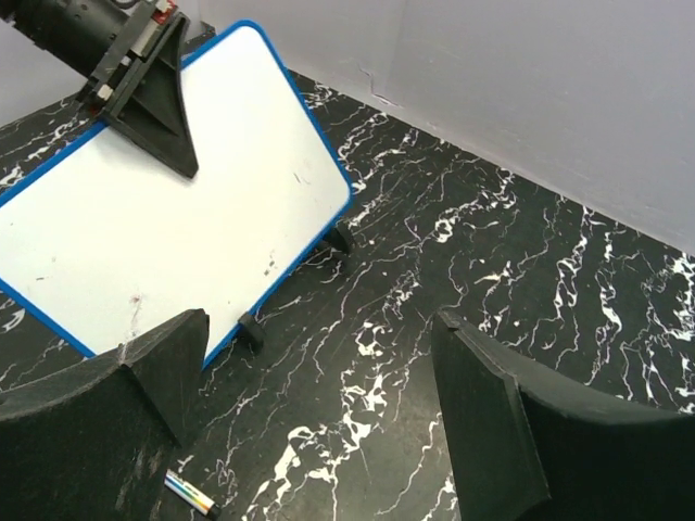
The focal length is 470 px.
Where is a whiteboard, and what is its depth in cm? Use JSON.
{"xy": [117, 243], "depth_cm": 35.9}
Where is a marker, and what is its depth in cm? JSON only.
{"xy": [188, 493], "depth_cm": 36.8}
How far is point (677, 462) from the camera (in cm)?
4.7
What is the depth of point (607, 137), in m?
0.61
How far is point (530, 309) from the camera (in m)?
0.53
